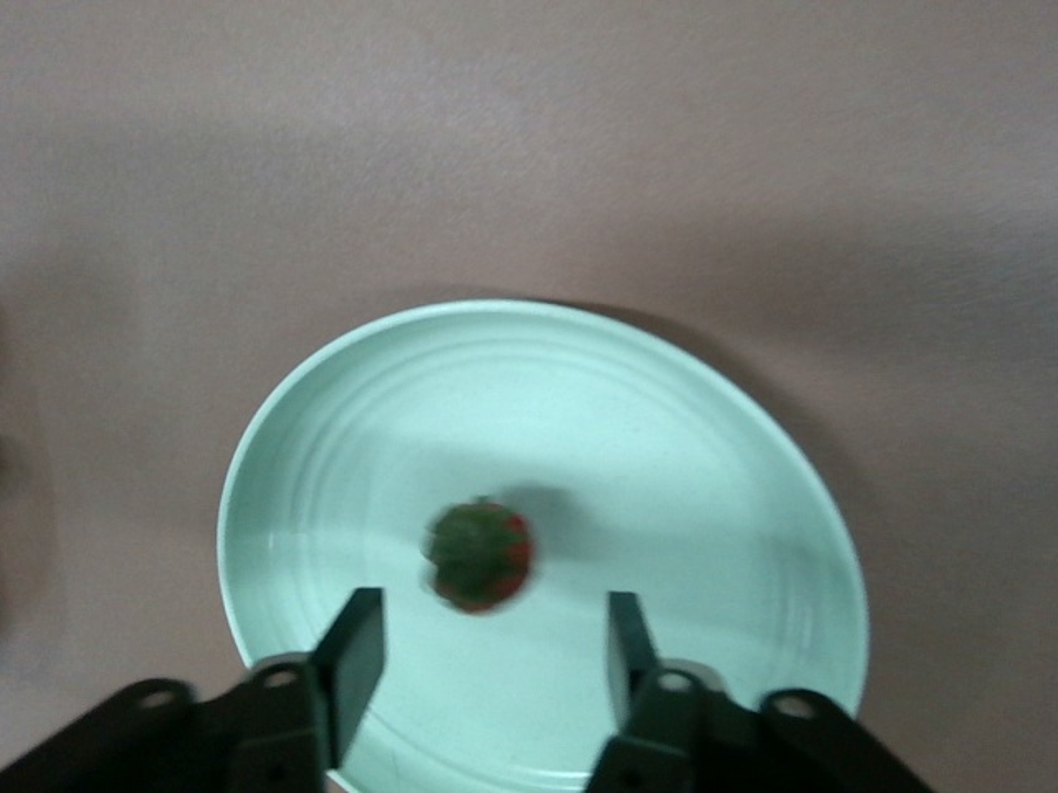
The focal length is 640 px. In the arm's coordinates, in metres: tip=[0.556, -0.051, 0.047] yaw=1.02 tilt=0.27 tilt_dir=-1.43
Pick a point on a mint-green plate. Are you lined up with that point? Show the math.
Mint-green plate: pixel (658, 488)
Going straight down, the gripper lands at: (516, 594)
Gap right in the image ≈ 0.039 m
Gap up in the image ≈ 0.028 m
Image right, in the arm's axes = (cos(yaw), sin(yaw)) = (cos(1.02), sin(1.02)) = (0.523, 0.852)
Image up, in the arm's axes = (-sin(yaw), cos(yaw)) = (-0.852, 0.523)
Move = gap right × image right + gap up × image up = 0.039 × (0.523, 0.852) + 0.028 × (-0.852, 0.523) = (-0.003, 0.048) m
Target = tip + move = (0.556, -0.051) + (-0.003, 0.048) = (0.553, -0.003) m
Distance to move = √((-0.003)² + 0.048²) = 0.048 m
Lined up (within 0.02 m)? 0.048 ≥ 0.02, so no
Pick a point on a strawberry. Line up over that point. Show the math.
Strawberry: pixel (480, 552)
Going straight down, the gripper lands at: (516, 594)
Gap right in the image ≈ -0.011 m
Gap up in the image ≈ 0.013 m
Image right, in the arm's axes = (cos(yaw), sin(yaw)) = (cos(1.02), sin(1.02)) = (0.523, 0.852)
Image up, in the arm's axes = (-sin(yaw), cos(yaw)) = (-0.852, 0.523)
Move = gap right × image right + gap up × image up = -0.011 × (0.523, 0.852) + 0.013 × (-0.852, 0.523) = (-0.017, -0.003) m
Target = tip + move = (0.556, -0.051) + (-0.017, -0.003) = (0.539, -0.054) m
Distance to move = √((-0.017)² + (-0.003)²) = 0.017 m
Lined up to begin with (within 0.02 m)? 0.017 < 0.02, so yes
